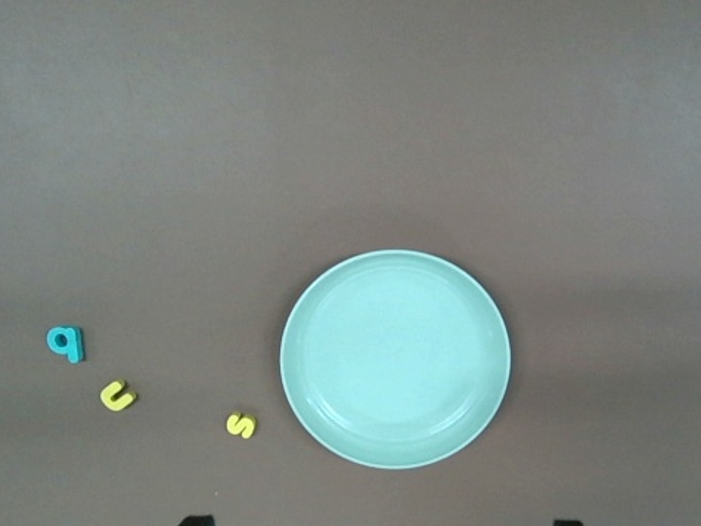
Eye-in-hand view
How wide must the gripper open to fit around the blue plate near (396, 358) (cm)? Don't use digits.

twenty centimetres

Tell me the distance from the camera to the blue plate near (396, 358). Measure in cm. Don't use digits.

fifty-one centimetres

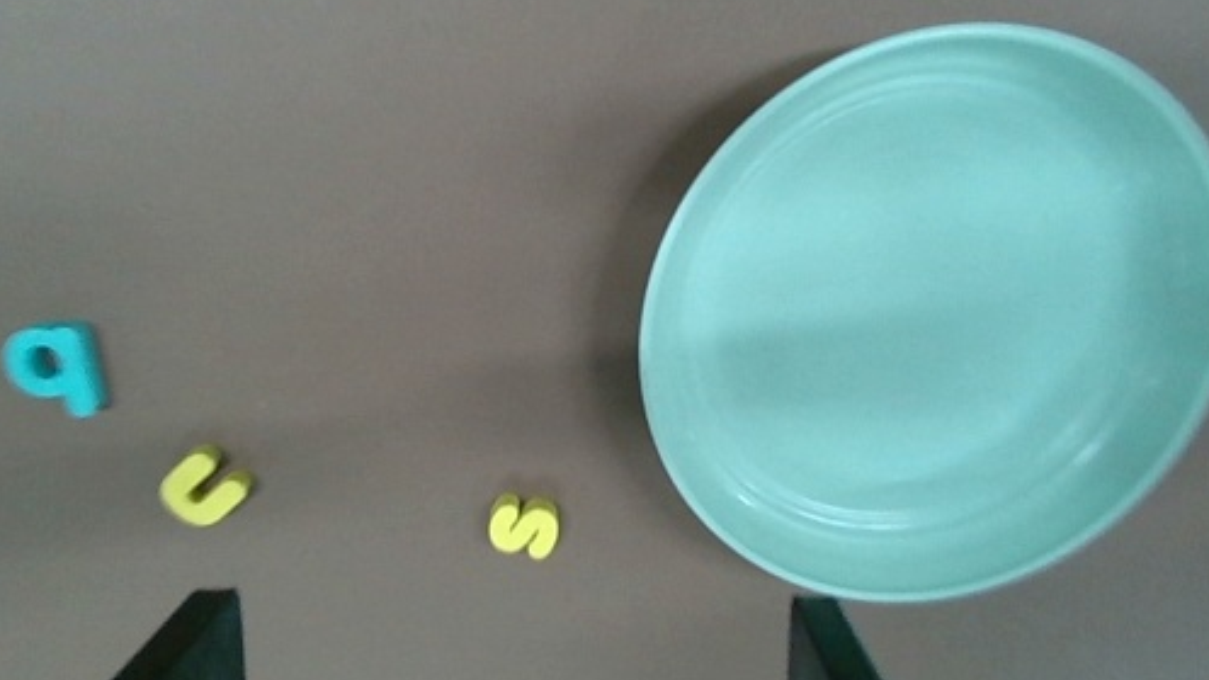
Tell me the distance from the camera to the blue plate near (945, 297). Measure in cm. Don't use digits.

thirty-two centimetres

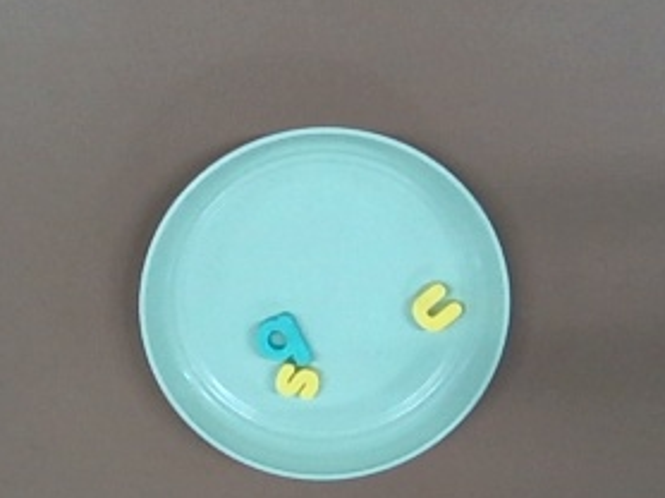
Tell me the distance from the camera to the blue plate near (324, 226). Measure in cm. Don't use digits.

fifty centimetres

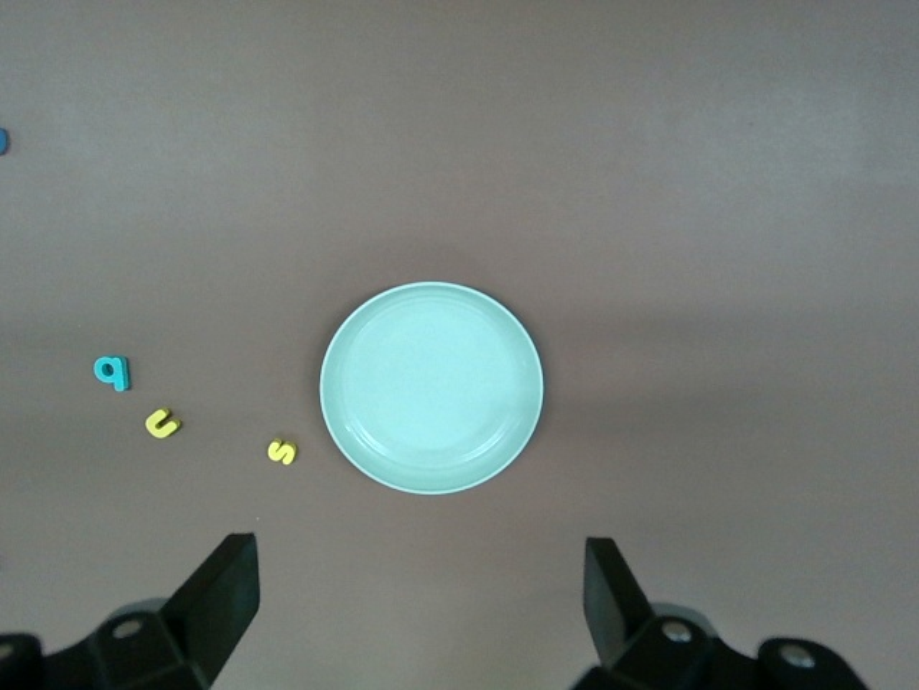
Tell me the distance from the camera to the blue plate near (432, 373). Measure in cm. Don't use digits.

fifty-one centimetres

